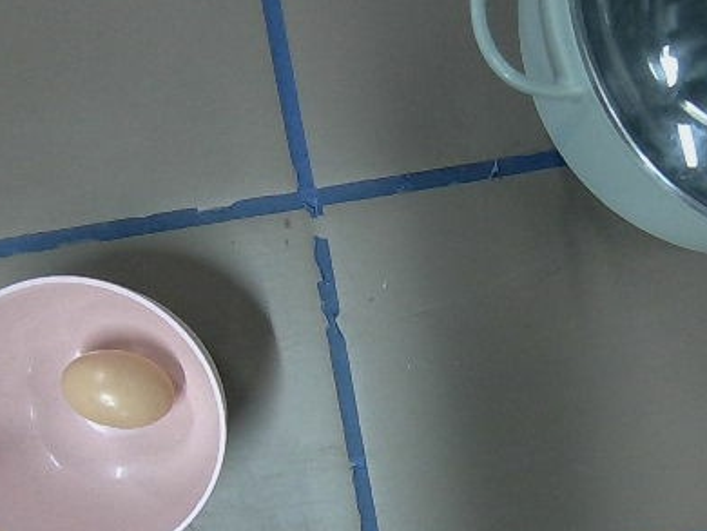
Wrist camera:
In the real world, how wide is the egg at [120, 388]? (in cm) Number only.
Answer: 6.0
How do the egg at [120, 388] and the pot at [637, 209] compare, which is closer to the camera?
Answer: pot
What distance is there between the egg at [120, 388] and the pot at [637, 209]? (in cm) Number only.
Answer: 28.2
